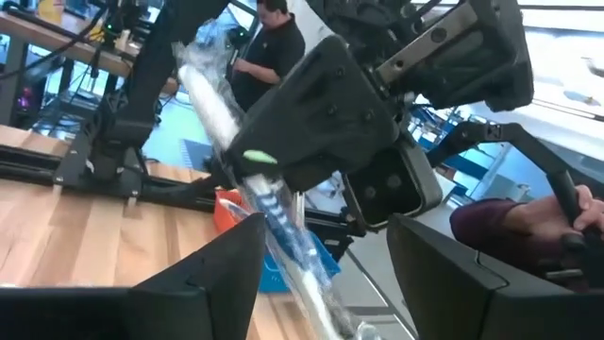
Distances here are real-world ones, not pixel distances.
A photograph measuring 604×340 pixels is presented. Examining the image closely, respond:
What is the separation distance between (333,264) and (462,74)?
1.486ft

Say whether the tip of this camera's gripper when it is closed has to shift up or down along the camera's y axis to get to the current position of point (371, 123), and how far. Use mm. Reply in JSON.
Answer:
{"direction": "up", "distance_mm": 43}

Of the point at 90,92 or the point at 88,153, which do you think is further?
the point at 90,92

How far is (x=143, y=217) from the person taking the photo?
1.716ft

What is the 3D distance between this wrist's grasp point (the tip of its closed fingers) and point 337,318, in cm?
3.7

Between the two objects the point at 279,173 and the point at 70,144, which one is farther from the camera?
the point at 70,144

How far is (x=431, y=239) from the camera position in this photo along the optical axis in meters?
0.082

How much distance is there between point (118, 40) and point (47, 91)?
1.120 meters

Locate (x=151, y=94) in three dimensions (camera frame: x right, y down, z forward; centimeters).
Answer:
(-23.3, -11.9, 46.5)

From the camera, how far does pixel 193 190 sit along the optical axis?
592 mm

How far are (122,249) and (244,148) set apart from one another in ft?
1.360

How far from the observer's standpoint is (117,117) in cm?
46.2

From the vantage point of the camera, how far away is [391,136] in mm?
148

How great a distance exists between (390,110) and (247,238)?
10.0 centimetres

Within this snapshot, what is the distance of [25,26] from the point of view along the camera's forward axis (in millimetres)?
1347

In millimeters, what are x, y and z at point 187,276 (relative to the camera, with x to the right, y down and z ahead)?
(-23, 21, 61)

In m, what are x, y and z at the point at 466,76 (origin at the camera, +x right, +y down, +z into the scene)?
(0.076, -0.045, 0.142)

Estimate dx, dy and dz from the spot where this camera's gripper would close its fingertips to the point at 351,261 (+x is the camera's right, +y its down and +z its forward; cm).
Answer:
(39.0, 72.1, 246.3)

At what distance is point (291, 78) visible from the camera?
139 millimetres

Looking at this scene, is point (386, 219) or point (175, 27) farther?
point (175, 27)

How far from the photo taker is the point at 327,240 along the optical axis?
794mm

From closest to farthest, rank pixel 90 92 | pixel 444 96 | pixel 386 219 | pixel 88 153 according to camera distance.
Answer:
pixel 444 96
pixel 386 219
pixel 88 153
pixel 90 92

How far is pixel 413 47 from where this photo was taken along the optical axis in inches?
5.49

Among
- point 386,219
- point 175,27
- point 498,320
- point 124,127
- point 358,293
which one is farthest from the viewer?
point 358,293

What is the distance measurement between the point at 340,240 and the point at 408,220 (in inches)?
29.06

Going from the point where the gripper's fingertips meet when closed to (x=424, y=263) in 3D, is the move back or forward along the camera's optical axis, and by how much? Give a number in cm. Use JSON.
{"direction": "back", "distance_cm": 2.9}
